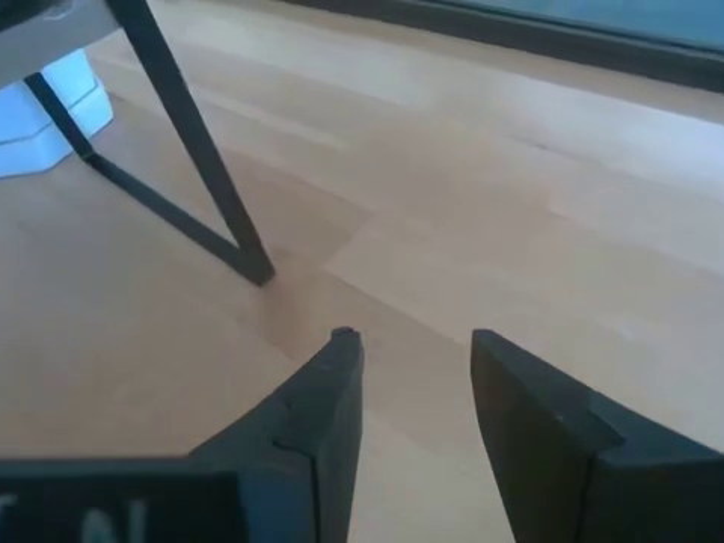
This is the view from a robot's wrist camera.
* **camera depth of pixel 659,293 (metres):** 0.22
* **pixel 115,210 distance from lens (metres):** 0.31
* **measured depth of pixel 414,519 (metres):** 0.18
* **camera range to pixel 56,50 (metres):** 0.14
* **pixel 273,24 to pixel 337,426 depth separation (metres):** 0.38
